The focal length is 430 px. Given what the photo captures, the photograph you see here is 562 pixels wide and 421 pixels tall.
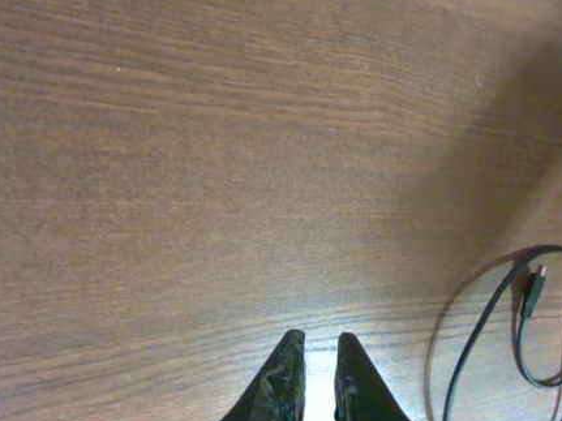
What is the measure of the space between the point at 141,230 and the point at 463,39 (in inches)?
11.40

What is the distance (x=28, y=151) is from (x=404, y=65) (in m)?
0.253

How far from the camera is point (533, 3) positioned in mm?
362

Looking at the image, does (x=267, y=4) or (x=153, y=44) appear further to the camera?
(x=267, y=4)

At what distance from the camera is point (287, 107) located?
0.934 feet

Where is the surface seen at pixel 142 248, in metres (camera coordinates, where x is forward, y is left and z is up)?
(0.259, 0.080, -0.022)

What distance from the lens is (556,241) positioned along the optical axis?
0.393 metres

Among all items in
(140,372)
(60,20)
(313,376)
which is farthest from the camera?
(313,376)

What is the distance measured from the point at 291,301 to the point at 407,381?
0.129m

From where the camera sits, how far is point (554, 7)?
37.3 centimetres

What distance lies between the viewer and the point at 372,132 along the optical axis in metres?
0.309

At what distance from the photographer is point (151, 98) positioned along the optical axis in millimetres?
255

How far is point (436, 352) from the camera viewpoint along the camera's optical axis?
346 mm

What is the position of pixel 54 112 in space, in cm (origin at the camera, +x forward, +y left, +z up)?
(23.9, 12.0, 5.2)

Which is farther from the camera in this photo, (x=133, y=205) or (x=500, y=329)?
(x=500, y=329)

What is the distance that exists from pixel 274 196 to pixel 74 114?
0.405ft

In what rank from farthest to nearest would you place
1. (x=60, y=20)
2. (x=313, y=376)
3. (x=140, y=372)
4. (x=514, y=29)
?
1. (x=514, y=29)
2. (x=313, y=376)
3. (x=140, y=372)
4. (x=60, y=20)

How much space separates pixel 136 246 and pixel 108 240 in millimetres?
15

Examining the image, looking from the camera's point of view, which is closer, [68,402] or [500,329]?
[68,402]

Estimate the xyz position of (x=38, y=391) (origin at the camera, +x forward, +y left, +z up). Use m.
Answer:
(0.246, 0.131, -0.098)

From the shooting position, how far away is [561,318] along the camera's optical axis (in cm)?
40.4

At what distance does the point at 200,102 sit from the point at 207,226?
3.00 inches

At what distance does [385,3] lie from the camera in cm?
30.6
